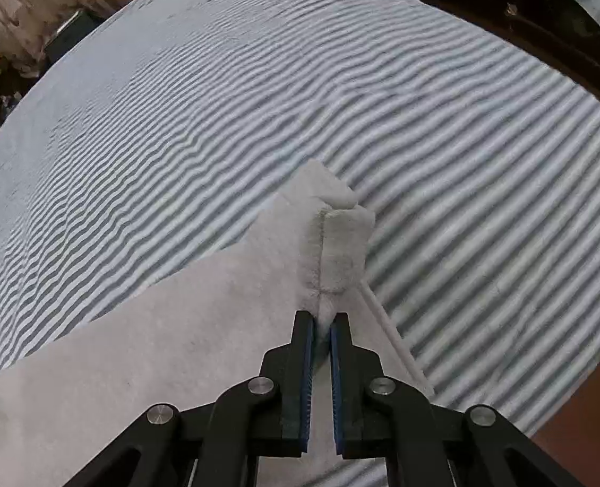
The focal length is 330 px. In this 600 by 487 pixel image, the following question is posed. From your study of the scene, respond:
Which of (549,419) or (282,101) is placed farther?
(282,101)

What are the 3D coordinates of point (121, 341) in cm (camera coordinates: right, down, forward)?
(-15.0, 8.1, 23.5)

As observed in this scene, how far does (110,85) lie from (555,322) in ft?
2.310

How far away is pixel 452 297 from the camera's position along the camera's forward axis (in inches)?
7.46

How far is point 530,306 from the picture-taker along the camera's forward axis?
17.0cm

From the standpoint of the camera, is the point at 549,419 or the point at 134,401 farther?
the point at 134,401

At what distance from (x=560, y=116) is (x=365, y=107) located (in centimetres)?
19.2

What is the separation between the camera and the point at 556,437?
130 mm

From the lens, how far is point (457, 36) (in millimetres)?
294

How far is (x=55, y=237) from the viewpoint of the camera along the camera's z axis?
338mm

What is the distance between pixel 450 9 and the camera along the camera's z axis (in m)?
0.973

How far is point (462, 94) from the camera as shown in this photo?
25.4cm

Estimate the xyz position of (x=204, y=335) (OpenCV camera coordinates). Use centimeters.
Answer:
(-6.7, 6.3, 21.6)

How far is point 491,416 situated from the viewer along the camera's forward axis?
5.9 cm

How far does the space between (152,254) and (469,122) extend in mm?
298

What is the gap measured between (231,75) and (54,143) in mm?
392

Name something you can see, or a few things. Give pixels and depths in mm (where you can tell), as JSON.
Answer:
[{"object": "pale grey fleece pants", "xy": [154, 355], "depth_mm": 217}, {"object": "grey-and-white striped bedsheet", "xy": [324, 90], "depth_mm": 299}, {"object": "cuff", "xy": [340, 250]}]
